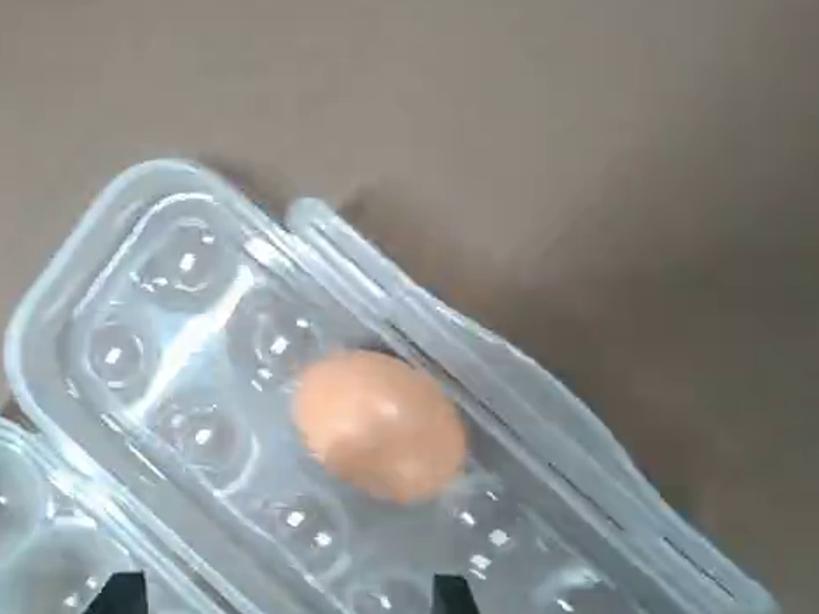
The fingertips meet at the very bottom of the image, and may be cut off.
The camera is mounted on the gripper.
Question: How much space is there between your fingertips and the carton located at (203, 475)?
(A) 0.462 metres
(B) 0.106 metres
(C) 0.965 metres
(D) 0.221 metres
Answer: (B)

